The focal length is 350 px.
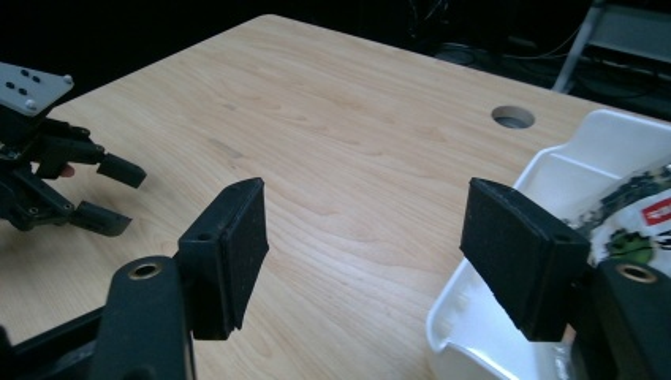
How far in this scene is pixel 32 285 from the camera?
29.9cm

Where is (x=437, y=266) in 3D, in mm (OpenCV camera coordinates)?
(85, 64, 284)

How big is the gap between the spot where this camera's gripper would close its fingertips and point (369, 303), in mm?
175

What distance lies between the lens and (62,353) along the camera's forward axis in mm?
65

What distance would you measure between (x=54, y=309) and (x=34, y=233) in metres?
0.106

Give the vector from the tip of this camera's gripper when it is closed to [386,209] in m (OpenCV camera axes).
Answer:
(0.041, 0.013, 0.217)

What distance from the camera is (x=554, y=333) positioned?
75 millimetres

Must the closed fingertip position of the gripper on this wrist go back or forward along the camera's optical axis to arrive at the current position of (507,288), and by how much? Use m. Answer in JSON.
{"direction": "back", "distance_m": 0.030}

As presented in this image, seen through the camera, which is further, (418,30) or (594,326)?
(418,30)

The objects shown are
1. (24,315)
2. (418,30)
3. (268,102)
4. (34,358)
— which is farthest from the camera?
(418,30)

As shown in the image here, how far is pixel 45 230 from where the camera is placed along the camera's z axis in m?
0.343

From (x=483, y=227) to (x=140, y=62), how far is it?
1191 mm

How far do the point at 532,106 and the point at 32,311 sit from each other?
555 millimetres

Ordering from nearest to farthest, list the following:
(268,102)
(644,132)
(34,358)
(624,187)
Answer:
(34,358) → (624,187) → (644,132) → (268,102)

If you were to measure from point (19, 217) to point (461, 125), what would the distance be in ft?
1.400

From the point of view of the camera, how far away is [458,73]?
1.610ft

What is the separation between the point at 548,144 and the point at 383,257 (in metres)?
0.236

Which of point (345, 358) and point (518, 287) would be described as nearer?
point (518, 287)

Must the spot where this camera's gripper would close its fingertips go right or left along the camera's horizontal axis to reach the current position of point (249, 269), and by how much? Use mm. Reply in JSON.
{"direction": "left", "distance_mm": 30}

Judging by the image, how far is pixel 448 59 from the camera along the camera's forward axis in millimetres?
1721

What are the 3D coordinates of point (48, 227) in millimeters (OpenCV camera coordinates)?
(-290, 38, 345)

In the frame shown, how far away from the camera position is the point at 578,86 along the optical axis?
4.924 ft

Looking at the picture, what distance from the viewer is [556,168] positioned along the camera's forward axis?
27.9cm

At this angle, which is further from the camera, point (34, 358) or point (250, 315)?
point (250, 315)

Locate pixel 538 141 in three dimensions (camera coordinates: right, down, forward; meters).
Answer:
(0.228, -0.054, 0.382)

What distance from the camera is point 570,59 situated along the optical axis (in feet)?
4.368

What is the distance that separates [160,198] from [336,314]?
0.228 m
